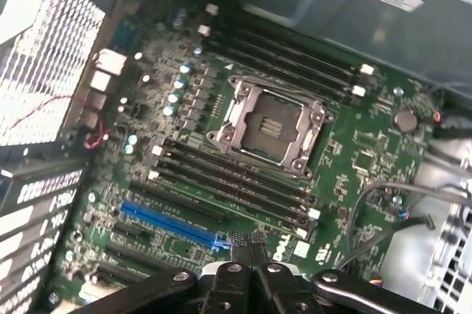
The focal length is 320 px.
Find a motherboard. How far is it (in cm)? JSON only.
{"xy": [253, 126], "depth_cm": 29.5}
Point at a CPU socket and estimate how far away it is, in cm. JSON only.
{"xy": [270, 126], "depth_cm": 29.6}
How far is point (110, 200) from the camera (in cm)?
29.7
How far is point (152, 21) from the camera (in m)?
0.301
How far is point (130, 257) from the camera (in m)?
0.290
